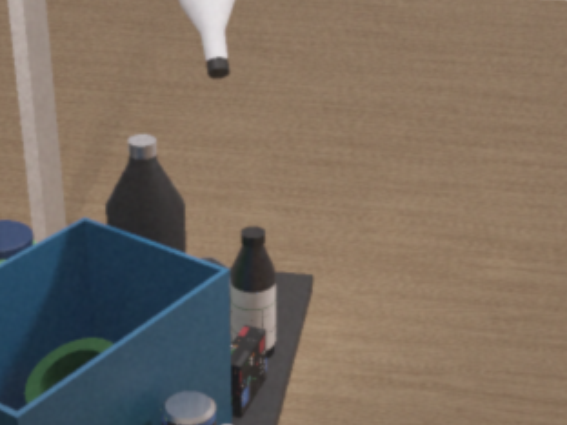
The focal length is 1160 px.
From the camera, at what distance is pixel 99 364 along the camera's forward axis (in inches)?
41.91

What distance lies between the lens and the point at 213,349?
1226mm

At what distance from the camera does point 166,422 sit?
3.720 feet

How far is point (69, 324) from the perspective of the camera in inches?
52.31

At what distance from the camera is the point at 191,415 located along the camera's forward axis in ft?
3.710

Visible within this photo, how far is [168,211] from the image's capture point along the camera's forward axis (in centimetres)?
128.0

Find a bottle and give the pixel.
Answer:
(253, 286)

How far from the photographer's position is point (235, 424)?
1332 millimetres

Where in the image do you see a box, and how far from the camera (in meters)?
(248, 367), 1.330 meters
